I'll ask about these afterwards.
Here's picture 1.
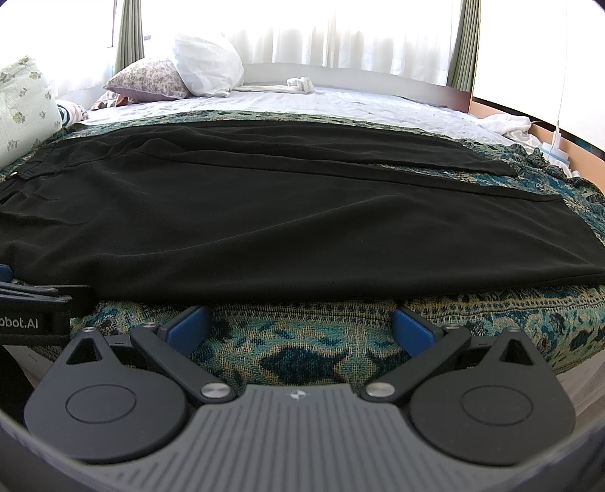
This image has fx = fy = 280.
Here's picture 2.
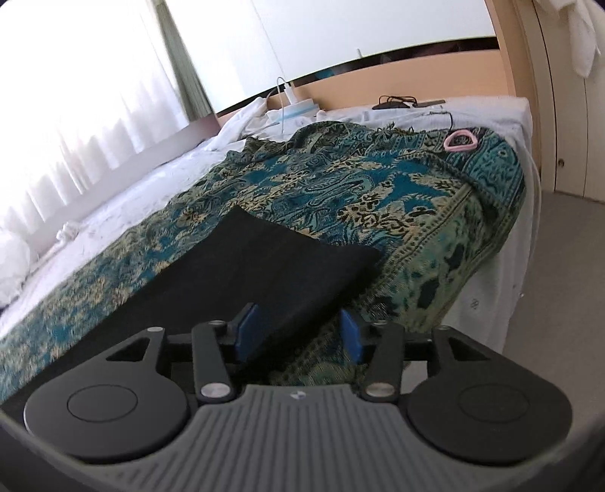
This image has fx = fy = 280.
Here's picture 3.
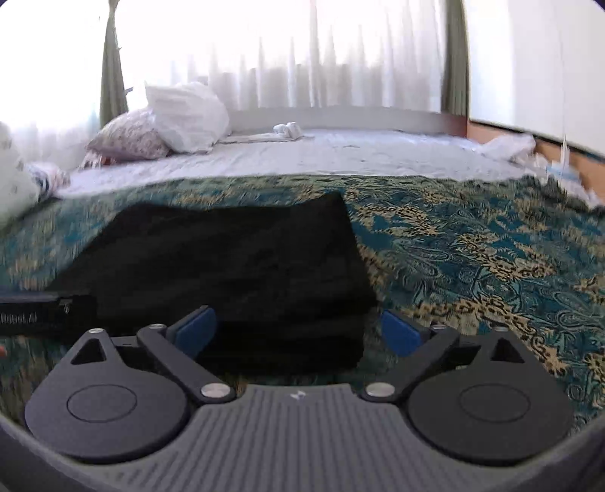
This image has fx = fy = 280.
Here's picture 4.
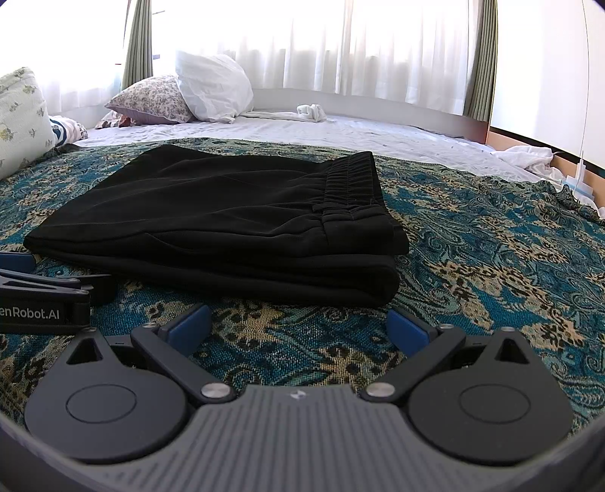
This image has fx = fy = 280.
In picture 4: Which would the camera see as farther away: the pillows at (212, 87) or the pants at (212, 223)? the pillows
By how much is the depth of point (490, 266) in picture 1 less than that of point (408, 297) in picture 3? 46 mm
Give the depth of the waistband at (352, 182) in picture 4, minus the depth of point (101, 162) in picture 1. -40 mm
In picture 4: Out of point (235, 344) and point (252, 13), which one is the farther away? point (252, 13)
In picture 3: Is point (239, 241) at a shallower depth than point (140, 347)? no
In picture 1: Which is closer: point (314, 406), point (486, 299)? point (314, 406)
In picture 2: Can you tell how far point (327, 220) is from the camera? about 264 mm
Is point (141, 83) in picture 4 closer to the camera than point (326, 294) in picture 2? no
